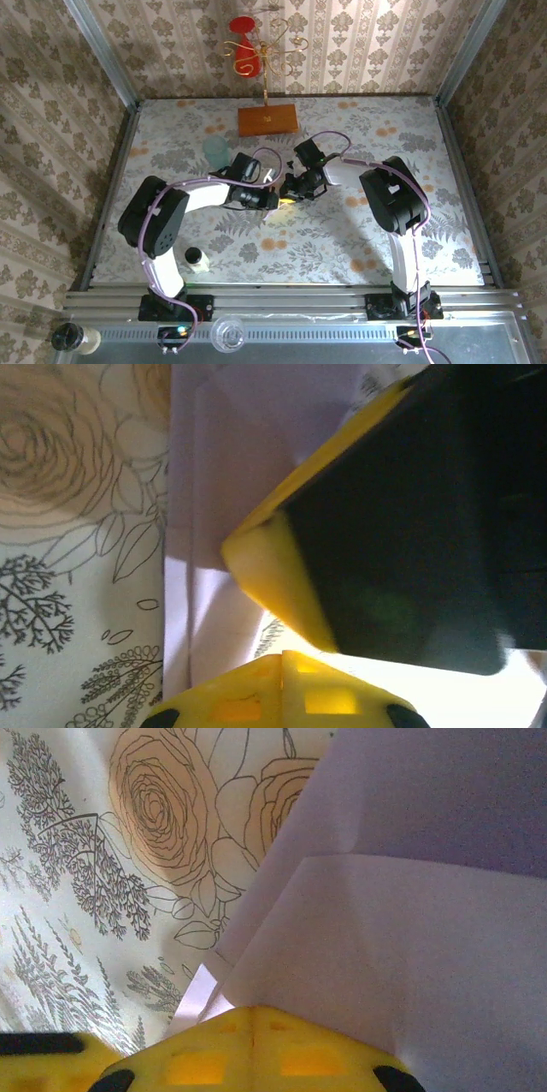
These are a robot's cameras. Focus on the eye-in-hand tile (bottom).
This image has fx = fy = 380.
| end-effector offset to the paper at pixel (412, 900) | 0.9 inches right; 1.8 inches up; 0.7 inches back |
